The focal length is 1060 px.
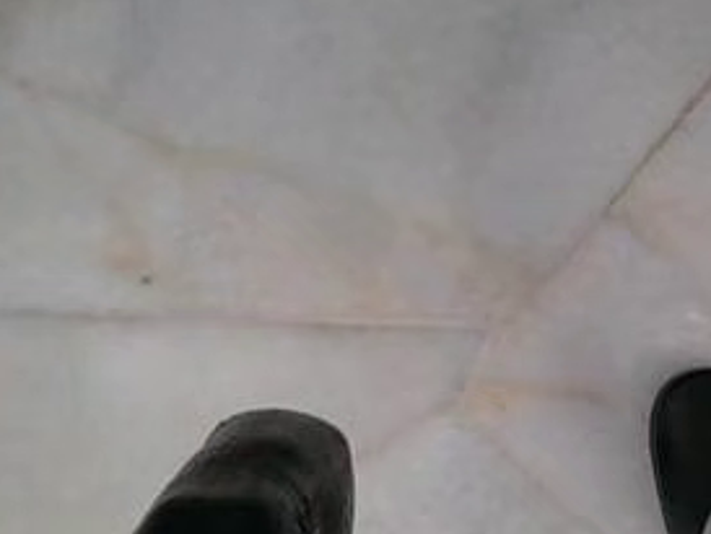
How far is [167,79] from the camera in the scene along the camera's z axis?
0.675 m

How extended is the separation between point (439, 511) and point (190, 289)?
20.4 centimetres

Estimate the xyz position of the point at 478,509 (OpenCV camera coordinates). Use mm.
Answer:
(74, 147, 625)

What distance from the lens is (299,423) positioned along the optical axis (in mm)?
97

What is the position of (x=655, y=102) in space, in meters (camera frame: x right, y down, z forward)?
(0.176, -0.097, 0.616)

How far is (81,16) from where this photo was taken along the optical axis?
0.688 m

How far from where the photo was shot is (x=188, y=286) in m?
0.667

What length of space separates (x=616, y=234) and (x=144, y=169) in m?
0.288

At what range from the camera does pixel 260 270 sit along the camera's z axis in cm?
65.9

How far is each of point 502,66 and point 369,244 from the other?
0.132 meters

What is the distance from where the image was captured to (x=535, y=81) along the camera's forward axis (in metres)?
0.630

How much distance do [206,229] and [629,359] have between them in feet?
0.878

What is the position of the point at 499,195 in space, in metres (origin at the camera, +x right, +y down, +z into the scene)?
(0.086, -0.042, 0.632)

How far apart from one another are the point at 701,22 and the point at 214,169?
30.3 centimetres

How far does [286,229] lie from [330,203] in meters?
0.031

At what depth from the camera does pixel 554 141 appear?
2.056ft

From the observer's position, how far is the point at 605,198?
61.9 centimetres

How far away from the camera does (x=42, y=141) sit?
68.9cm
